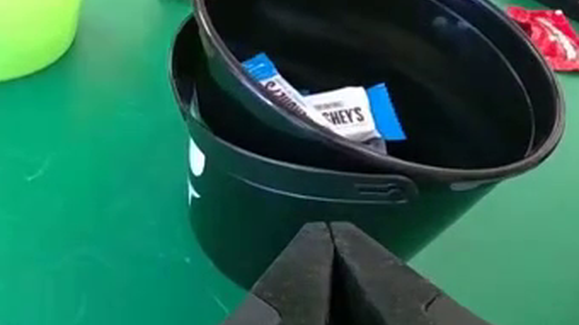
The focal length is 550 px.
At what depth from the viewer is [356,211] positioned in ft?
0.568

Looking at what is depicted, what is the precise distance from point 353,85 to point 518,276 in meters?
0.137

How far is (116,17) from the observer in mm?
352

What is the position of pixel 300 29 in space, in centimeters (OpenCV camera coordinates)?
(0.5, -6.6, 27.4)

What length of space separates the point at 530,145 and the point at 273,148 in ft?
0.318

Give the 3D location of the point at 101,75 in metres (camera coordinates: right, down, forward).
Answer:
(-0.107, -0.049, 0.312)

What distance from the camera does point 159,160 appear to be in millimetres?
283

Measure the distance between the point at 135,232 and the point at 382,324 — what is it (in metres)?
0.201

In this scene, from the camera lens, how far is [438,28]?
263mm

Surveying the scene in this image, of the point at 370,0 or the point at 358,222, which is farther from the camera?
the point at 370,0

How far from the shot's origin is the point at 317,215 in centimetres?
18.1

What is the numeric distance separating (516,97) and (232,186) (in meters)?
0.125

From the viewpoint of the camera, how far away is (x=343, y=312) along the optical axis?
0.287 feet

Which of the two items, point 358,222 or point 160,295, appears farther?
point 160,295

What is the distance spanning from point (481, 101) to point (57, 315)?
20.2 centimetres

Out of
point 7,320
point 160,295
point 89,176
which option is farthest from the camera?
point 89,176

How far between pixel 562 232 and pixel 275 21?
216mm

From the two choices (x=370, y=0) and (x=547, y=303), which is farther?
(x=547, y=303)

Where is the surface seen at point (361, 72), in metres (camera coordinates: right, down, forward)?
(0.038, -0.047, 0.288)

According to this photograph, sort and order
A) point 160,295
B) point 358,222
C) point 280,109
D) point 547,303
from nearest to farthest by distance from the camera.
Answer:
point 280,109 → point 358,222 → point 160,295 → point 547,303

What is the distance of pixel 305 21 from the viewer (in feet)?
0.891

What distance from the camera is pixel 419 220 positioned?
0.597ft

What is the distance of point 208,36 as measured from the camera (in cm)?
16.9
